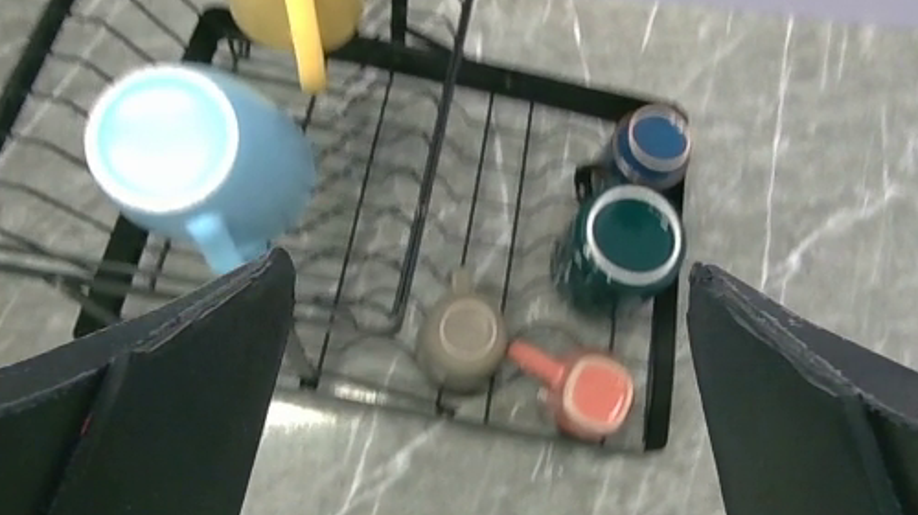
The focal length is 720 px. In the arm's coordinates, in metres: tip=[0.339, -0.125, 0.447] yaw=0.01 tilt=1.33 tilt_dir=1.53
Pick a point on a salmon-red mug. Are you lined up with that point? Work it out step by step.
Salmon-red mug: at (587, 383)
Spot straight below the gripper: (394, 457)
Gap right in the image ≈ 0.115 m
Gap up in the image ≈ 0.040 m
Image right, in the arm's axes = (cos(yaw), sin(yaw)) = (cos(0.01), sin(0.01)) = (1.000, 0.010)
Image up, in the arm's axes = (-sin(yaw), cos(yaw)) = (-0.010, 1.000)
Move = gap right * image right + gap up * image up = 0.115 * (1.000, 0.010) + 0.040 * (-0.010, 1.000) = (0.115, 0.041) m
New position = tip + move = (0.339, -0.125) + (0.115, 0.041) = (0.454, -0.084) m
Distance to move = sqrt(0.115^2 + 0.041^2) = 0.122 m
Lined up (within 0.02 m)? 0.122 >= 0.02, so no
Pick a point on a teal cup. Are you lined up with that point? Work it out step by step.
Teal cup: at (617, 258)
Spot straight below the gripper: (394, 457)
Gap right in the image ≈ 0.138 m
Gap up in the image ≈ 0.126 m
Image right, in the arm's axes = (cos(yaw), sin(yaw)) = (cos(0.01), sin(0.01)) = (1.000, 0.010)
Image up, in the arm's axes = (-sin(yaw), cos(yaw)) = (-0.010, 1.000)
Move = gap right * image right + gap up * image up = 0.138 * (1.000, 0.010) + 0.126 * (-0.010, 1.000) = (0.137, 0.127) m
New position = tip + move = (0.339, -0.125) + (0.137, 0.127) = (0.476, 0.002) m
Distance to move = sqrt(0.137^2 + 0.127^2) = 0.187 m
Lined up (within 0.02 m)? 0.187 >= 0.02, so no
